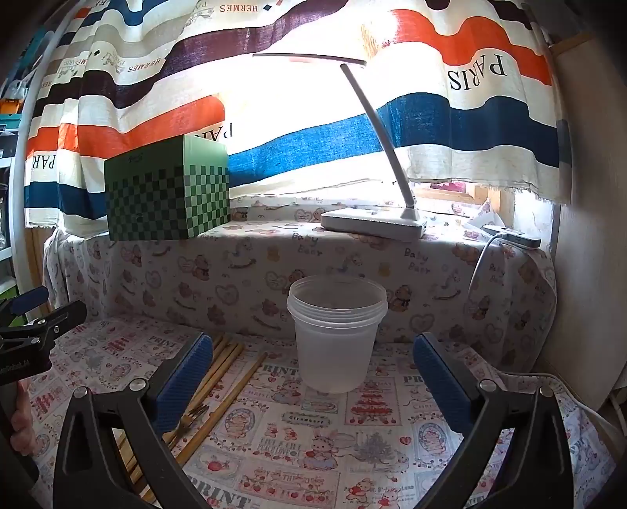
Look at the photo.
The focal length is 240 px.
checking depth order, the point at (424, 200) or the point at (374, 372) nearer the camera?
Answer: Going with the point at (374, 372).
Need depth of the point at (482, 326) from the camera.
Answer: The camera is 284 millimeters from the point at (482, 326).
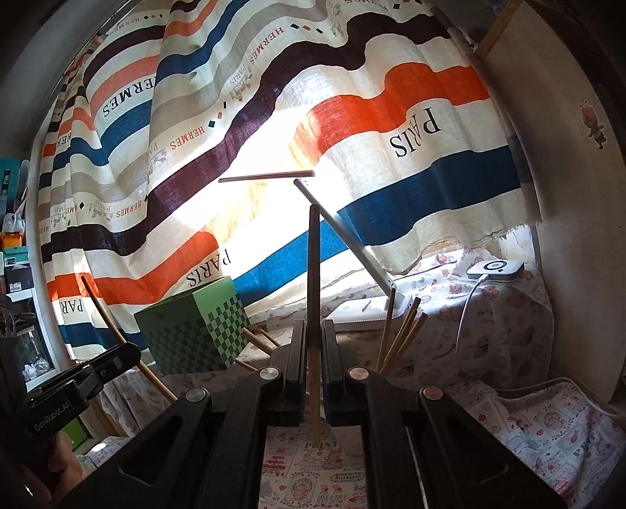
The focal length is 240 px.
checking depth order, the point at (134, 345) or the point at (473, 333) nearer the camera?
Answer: Going with the point at (134, 345).
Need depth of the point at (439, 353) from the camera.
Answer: The camera is 304 millimeters from the point at (439, 353).
